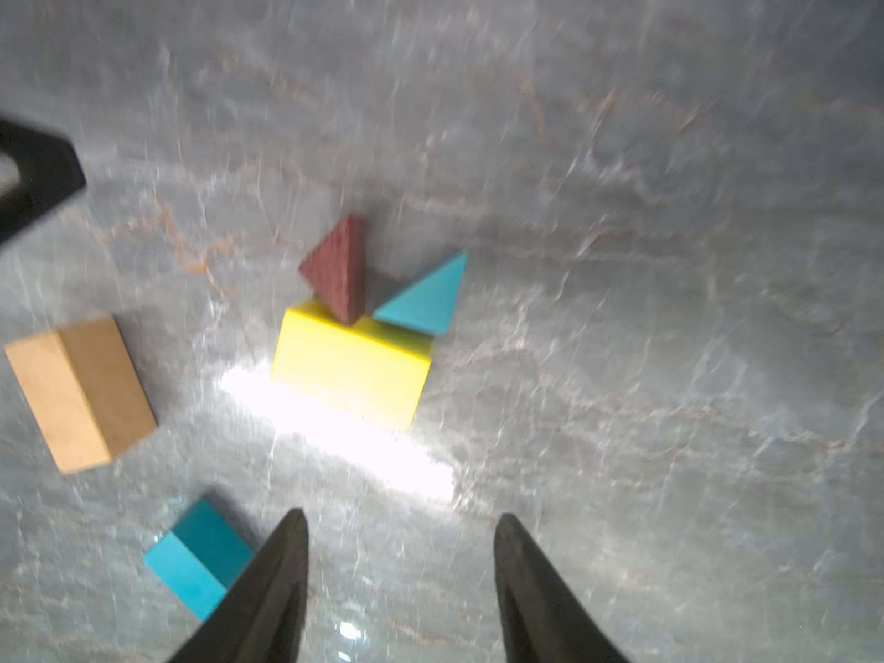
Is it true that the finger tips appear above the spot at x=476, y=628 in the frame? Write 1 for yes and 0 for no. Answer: 1.
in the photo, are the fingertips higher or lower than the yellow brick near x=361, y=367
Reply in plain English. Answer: The fingertips are lower in the photo.
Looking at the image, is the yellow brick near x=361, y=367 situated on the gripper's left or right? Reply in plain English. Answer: From what I can see, left.
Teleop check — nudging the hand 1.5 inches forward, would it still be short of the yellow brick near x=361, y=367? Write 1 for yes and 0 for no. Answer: 1
